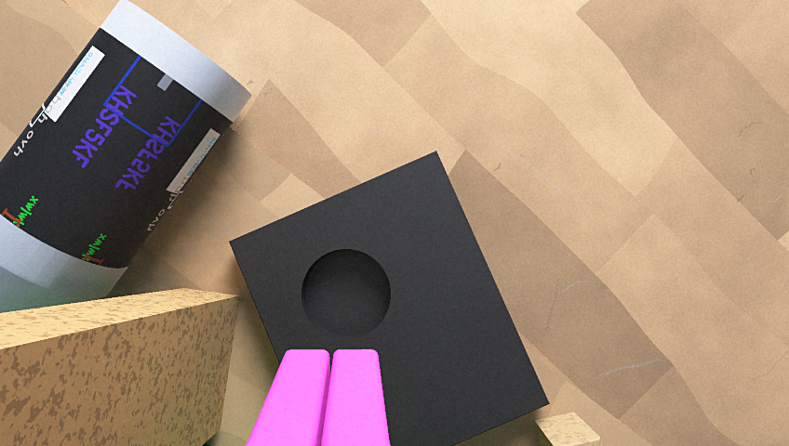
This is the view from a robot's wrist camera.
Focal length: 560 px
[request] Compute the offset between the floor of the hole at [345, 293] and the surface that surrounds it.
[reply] Approximately 1.1 centimeters
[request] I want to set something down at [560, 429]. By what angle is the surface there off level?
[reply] Approximately 90 degrees
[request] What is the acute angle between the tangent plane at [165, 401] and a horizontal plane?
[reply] Approximately 90 degrees
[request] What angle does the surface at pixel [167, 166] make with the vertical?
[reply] Approximately 25 degrees
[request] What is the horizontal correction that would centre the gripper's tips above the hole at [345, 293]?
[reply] Approximately 1.9 centimeters
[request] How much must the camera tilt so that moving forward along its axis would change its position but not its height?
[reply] Approximately 86 degrees
